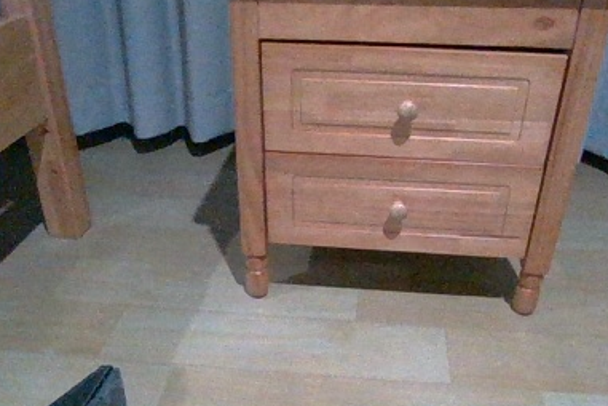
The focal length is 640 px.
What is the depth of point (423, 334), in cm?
90.6
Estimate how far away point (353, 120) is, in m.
0.782
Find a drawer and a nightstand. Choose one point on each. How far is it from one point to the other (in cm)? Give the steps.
Drawer: at (335, 99), depth ~ 77.1 cm
Nightstand: at (417, 74), depth ~ 74.8 cm
Difference in the image plane ~ 9.8 cm
Depth difference = 77.1 - 74.8 = 2.3 cm
Distance = sqrt(difference in the image plane**2 + depth difference**2) = sqrt(9.8**2 + 2.3**2) = 10.1 cm
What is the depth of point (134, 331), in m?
0.905
